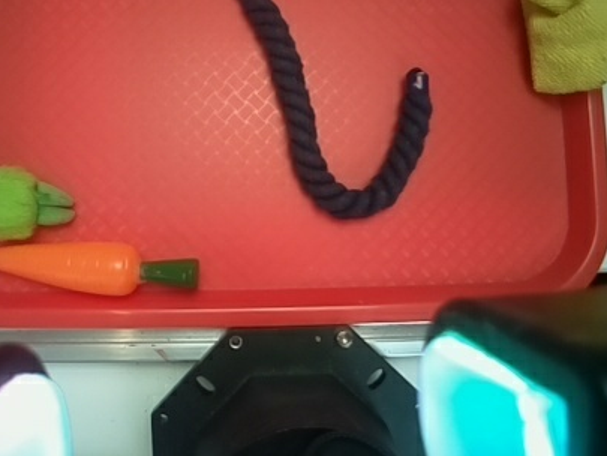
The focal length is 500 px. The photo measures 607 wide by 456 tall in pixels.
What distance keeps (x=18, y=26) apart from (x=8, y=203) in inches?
4.26

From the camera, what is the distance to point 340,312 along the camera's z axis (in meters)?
0.276

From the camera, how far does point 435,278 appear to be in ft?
0.983

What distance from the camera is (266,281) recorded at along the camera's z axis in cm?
28.4

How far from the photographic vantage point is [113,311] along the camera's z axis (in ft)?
0.857

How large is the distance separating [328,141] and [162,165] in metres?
0.097

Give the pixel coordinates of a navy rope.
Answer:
(294,102)

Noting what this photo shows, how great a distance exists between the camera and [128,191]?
273mm

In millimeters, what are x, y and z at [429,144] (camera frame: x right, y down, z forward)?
(75, -49, 299)

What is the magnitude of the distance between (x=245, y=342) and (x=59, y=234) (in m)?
0.121

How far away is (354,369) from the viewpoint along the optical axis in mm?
276

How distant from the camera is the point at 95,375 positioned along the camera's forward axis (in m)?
0.272

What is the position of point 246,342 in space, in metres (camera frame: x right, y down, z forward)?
(-0.031, 0.062, 0.271)

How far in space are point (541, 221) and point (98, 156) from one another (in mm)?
266

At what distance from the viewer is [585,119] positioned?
0.301 meters
